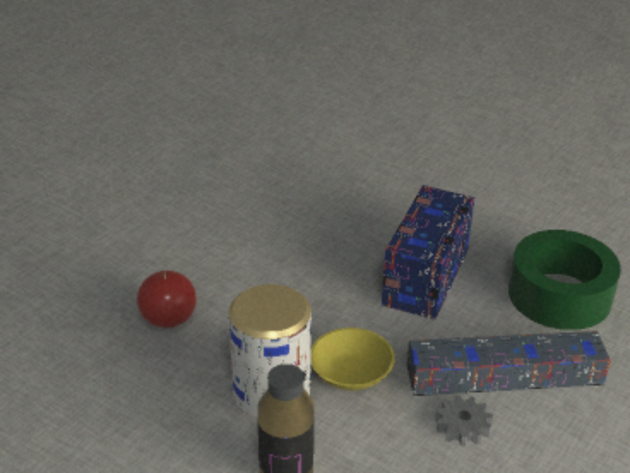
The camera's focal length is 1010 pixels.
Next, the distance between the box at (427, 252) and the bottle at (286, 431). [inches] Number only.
11.1

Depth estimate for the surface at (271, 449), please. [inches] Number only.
33.6

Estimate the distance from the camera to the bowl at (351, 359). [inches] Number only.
39.8

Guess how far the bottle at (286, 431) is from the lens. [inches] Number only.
32.9

